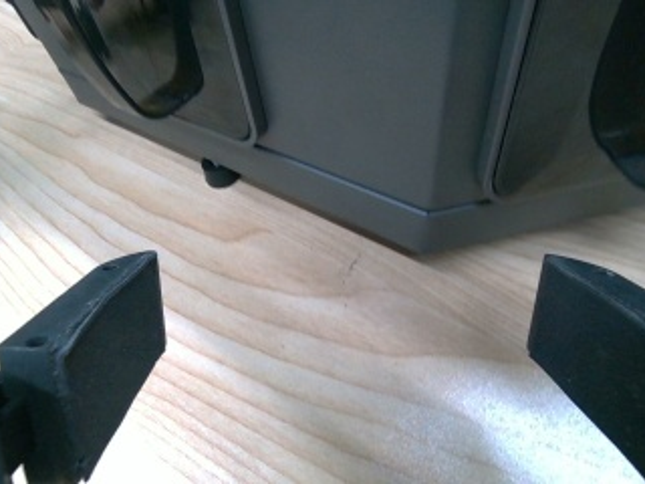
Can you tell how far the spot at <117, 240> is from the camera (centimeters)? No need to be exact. 17 centimeters
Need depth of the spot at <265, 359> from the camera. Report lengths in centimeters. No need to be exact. 14 centimeters
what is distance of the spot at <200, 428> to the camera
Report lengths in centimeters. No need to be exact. 13 centimeters
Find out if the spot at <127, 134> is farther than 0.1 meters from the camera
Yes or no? yes
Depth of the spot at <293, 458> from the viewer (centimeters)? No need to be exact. 12 centimeters
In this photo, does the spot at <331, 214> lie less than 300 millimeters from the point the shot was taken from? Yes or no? yes
